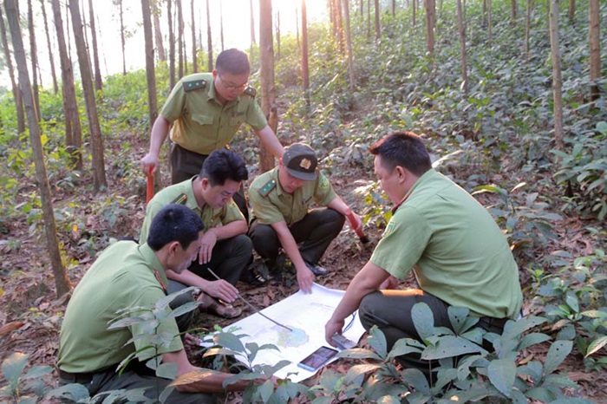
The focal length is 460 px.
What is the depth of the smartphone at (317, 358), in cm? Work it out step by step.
Edges: (304, 369), (334, 348)
Physical size across the view: about 20.7 cm
Apparent size = sqrt((334 - 304)^2 + (369 - 348)^2) = 37 px
Depth = focal length * physical size / apparent size = 460 * 20.7 / 37 = 257.4 cm
